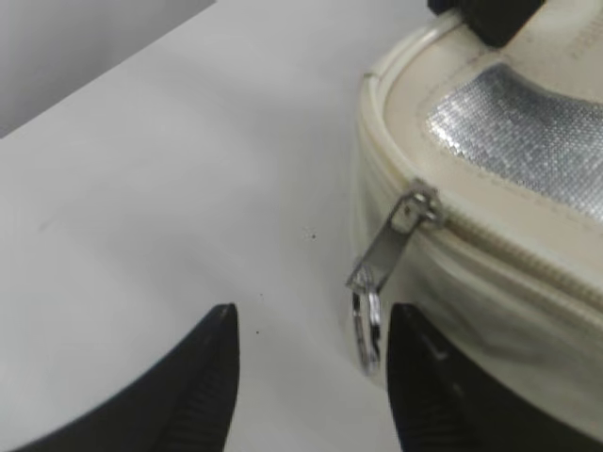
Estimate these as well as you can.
Q1. Which one's nearer, the spot at pixel 141,359 or the spot at pixel 421,156?
A1. It's the spot at pixel 421,156.

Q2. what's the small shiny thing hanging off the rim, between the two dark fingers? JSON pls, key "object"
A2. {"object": "zipper pull"}

Q3. From this vantage point, how far off is the zipper seen at 513,252? [cm]
A3. About 8.8 centimeters.

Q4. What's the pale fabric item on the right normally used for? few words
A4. Holding small items

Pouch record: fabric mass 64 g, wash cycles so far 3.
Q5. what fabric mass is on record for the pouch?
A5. The pouch's recorded fabric mass is 64 g.

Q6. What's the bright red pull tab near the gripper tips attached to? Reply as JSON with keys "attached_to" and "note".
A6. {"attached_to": "the edge of the beige pouch", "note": "the pull tab is silver-grey metal, not red"}

Q7. dist the zipper seen at 513,252 to the spot at pixel 429,88? [cm]
A7. Roughly 5.0 centimeters.

